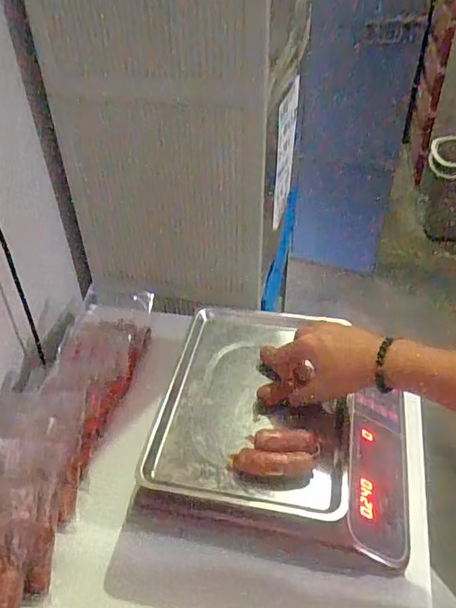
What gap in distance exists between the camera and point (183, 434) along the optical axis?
62.2 cm

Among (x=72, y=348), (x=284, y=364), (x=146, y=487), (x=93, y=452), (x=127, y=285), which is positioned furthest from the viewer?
(x=127, y=285)

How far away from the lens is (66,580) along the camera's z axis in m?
0.582

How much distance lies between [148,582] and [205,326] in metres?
0.356

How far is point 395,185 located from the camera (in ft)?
7.729

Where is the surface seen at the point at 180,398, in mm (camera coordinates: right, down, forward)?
(-62, 124, 665)

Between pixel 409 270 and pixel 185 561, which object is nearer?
pixel 185 561

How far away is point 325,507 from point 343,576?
0.119m

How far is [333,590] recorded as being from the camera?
23.39 inches

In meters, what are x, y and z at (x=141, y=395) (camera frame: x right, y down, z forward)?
(-0.137, 0.145, 0.802)

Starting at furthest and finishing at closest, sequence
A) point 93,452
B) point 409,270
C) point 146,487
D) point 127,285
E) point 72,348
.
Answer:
point 409,270 > point 127,285 > point 72,348 > point 93,452 > point 146,487

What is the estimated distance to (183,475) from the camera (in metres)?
0.579

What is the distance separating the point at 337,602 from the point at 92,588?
0.944 ft

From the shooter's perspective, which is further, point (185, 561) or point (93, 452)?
point (93, 452)

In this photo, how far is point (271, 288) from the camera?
114.5 centimetres

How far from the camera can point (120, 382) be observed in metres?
0.797

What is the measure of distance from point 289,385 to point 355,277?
66.47 inches

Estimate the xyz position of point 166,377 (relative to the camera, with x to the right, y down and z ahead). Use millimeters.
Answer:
(-102, 121, 838)

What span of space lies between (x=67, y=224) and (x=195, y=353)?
367mm

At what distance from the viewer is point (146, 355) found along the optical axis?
2.787ft

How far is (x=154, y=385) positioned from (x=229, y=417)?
215 mm

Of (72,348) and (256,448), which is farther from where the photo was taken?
(72,348)

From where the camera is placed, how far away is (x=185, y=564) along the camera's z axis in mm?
611
